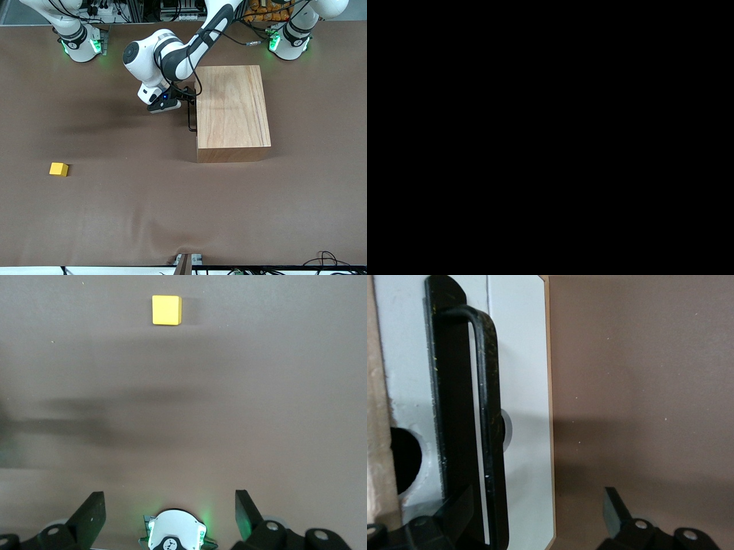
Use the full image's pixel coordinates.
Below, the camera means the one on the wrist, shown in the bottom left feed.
**What movement along the gripper's own three axes takes its tips to the yellow block near [166, 310]? Reply in plain English.**
The fingertips need to go 0.021 m left, 0.224 m up and 0.283 m forward.

